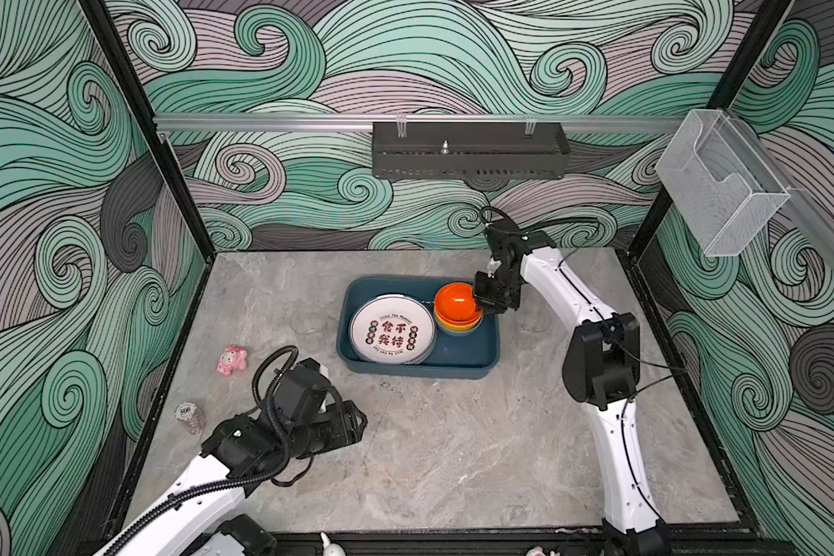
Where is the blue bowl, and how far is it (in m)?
(445, 330), 1.030 m
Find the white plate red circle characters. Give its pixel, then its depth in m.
(394, 329), 1.044 m
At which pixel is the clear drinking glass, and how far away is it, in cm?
(310, 324), 105.3 cm
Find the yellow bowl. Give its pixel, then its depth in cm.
(452, 329), 103.0 cm
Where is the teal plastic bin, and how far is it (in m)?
(387, 324), 1.057 m
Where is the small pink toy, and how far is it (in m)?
(233, 357), 0.985 m
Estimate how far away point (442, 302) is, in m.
1.036
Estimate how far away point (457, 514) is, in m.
0.814
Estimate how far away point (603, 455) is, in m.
0.674
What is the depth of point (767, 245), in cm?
84.4
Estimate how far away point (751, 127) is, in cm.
88.6
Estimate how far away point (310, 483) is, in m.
0.847
